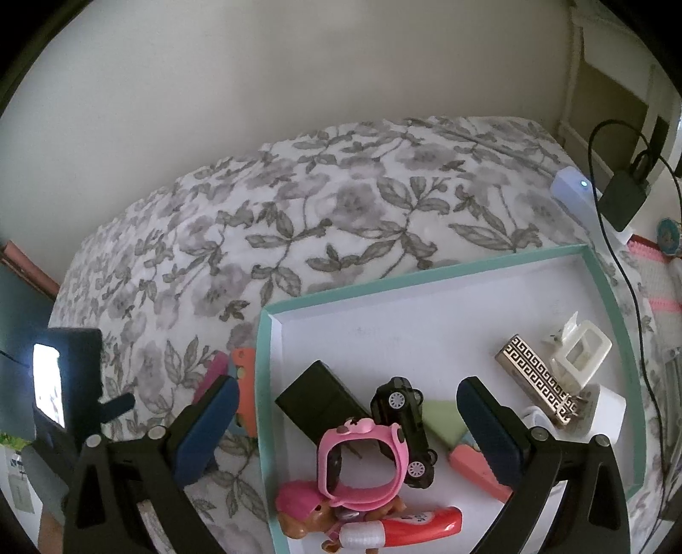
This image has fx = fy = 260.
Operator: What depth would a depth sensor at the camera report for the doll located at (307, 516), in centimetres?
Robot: 11.3
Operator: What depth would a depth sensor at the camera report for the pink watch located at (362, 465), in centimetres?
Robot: 15.3
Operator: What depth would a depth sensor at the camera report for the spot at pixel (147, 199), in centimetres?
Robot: 42.6
